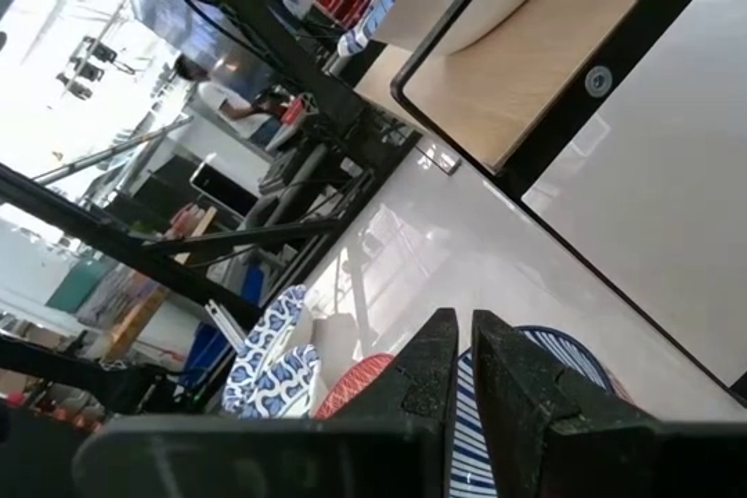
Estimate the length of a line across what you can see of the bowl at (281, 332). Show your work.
True span ≈ 15.6 cm
Edge pixels: (224, 389), (305, 307)
Apparent span = √((305 − 224)² + (389 − 307)²) = 115 px
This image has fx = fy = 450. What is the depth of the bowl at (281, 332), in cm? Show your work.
Depth = focal length × true span ÷ apparent span = 450 × 15.6 ÷ 115 = 61.0 cm
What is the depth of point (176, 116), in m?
3.470
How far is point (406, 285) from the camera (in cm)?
45.9
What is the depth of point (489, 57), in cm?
16.1
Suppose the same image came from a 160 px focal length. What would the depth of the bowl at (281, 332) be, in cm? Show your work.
Depth = focal length × true span ÷ apparent span = 160 × 15.6 ÷ 115 = 21.7 cm
